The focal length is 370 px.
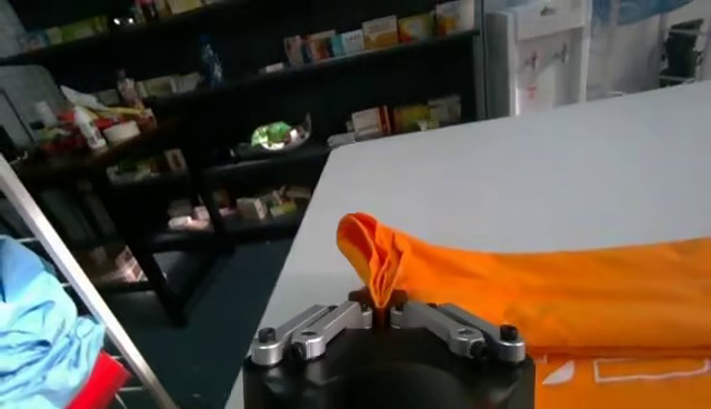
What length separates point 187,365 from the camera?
1332mm

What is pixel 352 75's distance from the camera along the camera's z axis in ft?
5.899

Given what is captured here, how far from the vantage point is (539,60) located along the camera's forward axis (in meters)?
1.388

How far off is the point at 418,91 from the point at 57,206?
2195 mm

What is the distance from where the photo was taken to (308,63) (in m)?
1.608

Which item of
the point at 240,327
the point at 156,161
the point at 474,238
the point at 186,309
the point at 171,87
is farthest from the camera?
the point at 156,161

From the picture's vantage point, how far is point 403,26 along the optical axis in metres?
1.604

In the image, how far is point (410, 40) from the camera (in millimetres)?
1619

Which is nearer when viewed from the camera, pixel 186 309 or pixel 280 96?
pixel 186 309

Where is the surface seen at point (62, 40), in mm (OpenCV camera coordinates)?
(-1441, -813, 1759)

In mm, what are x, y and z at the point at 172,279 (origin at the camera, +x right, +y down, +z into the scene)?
(-956, 367, 1865)

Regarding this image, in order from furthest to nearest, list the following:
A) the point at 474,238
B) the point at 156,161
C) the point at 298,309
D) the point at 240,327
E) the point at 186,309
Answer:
1. the point at 156,161
2. the point at 186,309
3. the point at 240,327
4. the point at 474,238
5. the point at 298,309

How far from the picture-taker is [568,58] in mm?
1381

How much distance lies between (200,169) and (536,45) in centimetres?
155.1

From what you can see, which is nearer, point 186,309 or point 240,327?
point 240,327

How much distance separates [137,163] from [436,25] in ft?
5.807

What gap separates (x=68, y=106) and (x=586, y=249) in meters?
2.590

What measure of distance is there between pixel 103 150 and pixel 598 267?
4.792ft

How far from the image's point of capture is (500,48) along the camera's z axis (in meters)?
1.424

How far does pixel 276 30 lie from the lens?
5.747ft

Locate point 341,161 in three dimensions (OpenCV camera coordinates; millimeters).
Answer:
(-28, -74, 585)

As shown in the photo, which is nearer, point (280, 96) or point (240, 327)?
point (240, 327)

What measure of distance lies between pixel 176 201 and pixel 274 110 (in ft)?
2.891
